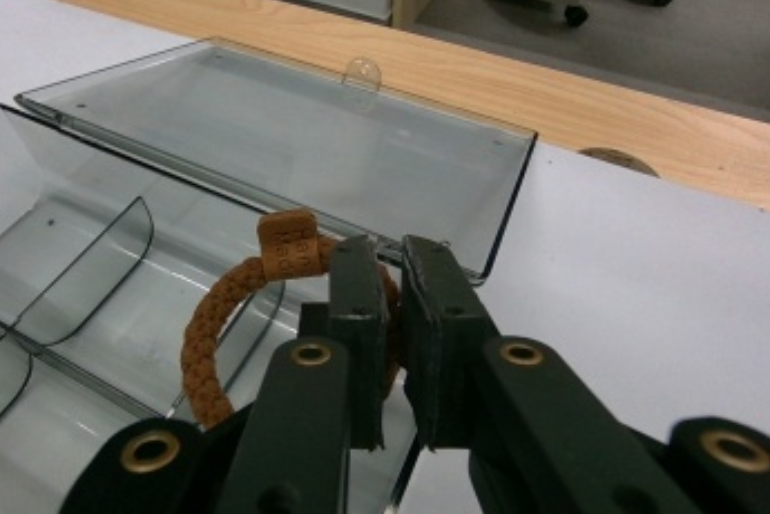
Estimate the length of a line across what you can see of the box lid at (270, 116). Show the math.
True span ≈ 18.4 cm
Edges: (133, 62), (509, 211)
Apparent span = √((509 − 133)² + (211 − 62)²) = 404 px
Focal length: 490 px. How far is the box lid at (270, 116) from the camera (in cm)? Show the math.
Depth = focal length × true span ÷ apparent span = 490 × 18.4 ÷ 404 = 22.3 cm
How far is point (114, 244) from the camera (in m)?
0.171
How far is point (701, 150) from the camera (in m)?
0.259
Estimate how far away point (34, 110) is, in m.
0.174
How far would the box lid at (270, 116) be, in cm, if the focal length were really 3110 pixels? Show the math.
Depth = focal length × true span ÷ apparent span = 3110 × 18.4 ÷ 404 = 141.6 cm
